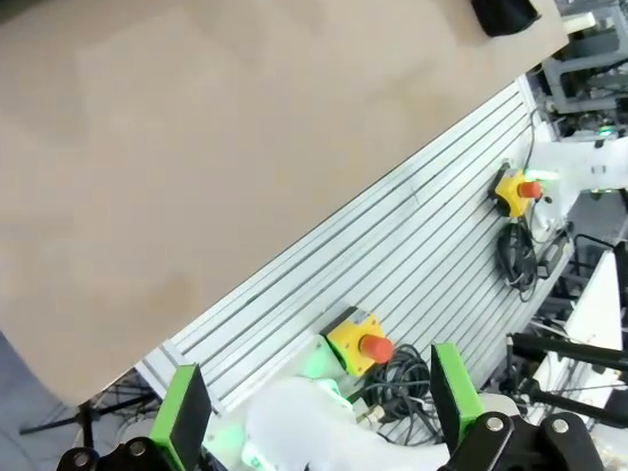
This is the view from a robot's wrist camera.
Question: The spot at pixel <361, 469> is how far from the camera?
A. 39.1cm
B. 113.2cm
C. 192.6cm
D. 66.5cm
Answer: A

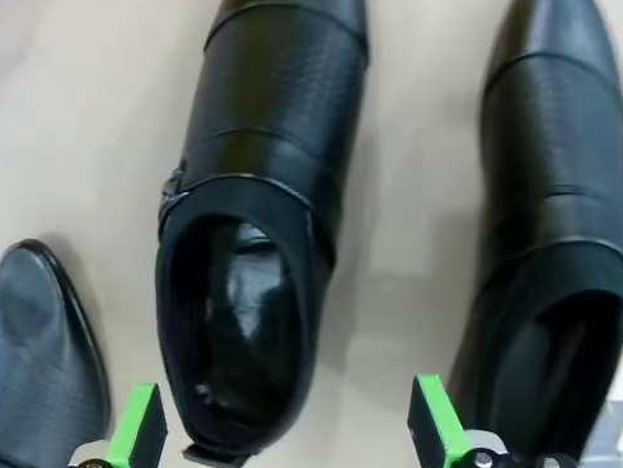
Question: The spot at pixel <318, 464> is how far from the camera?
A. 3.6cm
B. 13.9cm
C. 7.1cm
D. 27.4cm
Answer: D

